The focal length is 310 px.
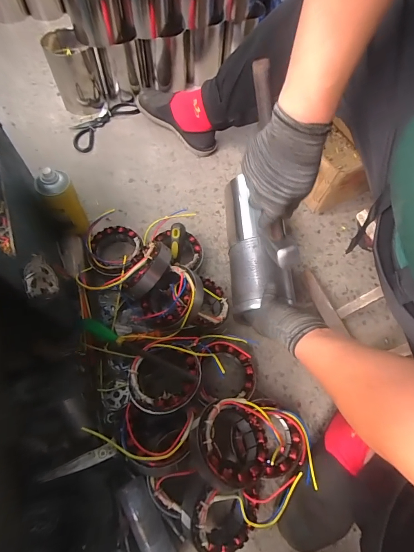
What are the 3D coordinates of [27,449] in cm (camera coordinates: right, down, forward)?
(-26.9, 26.1, 46.7)

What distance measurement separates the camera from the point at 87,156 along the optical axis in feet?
2.653

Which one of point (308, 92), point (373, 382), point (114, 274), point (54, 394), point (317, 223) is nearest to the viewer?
point (373, 382)

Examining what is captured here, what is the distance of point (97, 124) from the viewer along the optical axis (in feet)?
2.826

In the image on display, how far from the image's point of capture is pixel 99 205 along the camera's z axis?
0.742m

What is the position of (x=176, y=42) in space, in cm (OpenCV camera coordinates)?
(-8.1, -61.8, 82.5)

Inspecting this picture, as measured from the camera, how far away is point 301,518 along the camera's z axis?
474 mm

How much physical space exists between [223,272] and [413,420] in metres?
0.485

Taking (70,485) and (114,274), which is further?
(114,274)

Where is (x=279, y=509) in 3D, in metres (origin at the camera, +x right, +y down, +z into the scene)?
(0.108, 0.348, 0.465)

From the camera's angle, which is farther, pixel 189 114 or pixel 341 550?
pixel 189 114

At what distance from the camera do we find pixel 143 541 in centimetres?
45.4

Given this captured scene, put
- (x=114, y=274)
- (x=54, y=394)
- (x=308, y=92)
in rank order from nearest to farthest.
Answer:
(x=308, y=92)
(x=54, y=394)
(x=114, y=274)

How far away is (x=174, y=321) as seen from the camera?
1.695ft

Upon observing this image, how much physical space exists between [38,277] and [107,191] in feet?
1.384

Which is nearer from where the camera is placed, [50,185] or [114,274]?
[50,185]

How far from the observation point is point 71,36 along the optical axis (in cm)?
81.6

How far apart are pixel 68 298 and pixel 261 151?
405 mm

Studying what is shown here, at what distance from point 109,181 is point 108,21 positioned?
0.444 m

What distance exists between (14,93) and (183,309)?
910 millimetres

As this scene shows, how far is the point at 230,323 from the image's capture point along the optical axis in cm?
62.4

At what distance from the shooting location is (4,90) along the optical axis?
36.75 inches

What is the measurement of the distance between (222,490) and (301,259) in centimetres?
47.5
